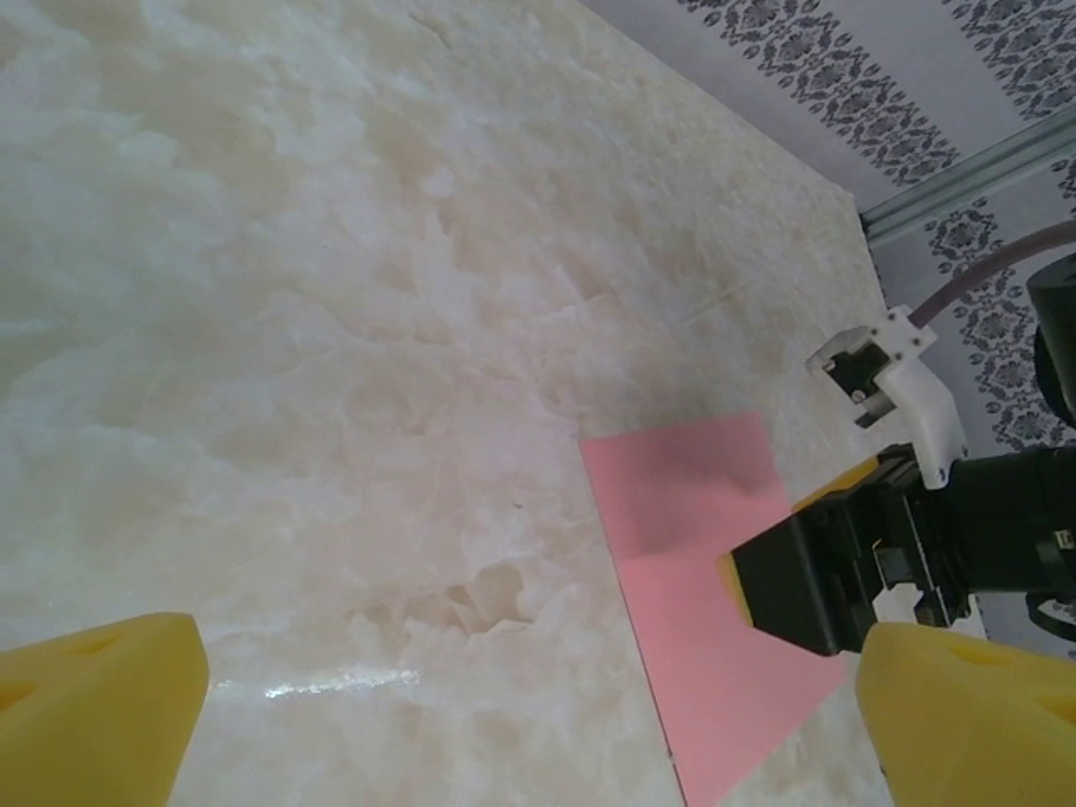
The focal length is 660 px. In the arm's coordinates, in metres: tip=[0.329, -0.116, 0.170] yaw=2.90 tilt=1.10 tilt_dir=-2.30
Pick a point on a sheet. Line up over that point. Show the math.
Sheet: at (690, 538)
Where the gripper would land: (183, 686)
Gap right in the image ≈ 0.252 m
Gap up in the image ≈ 0.088 m
Image right, in the arm's axes = (cos(yaw), sin(yaw)) = (cos(2.90), sin(2.90)) = (-0.971, 0.239)
Image up, in the arm's axes = (-sin(yaw), cos(yaw)) = (-0.239, -0.971)
Move = gap right · image right + gap up · image up = 0.252 · (-0.971, 0.239) + 0.088 · (-0.239, -0.971) = (-0.266, -0.025) m
New position = tip + move = (0.329, -0.116) + (-0.266, -0.025) = (0.063, -0.141) m
Distance to move = √((-0.266)² + (-0.025)²) = 0.267 m
Lined up before moving (within 0.02 m)? 0.267 ≥ 0.02, so no
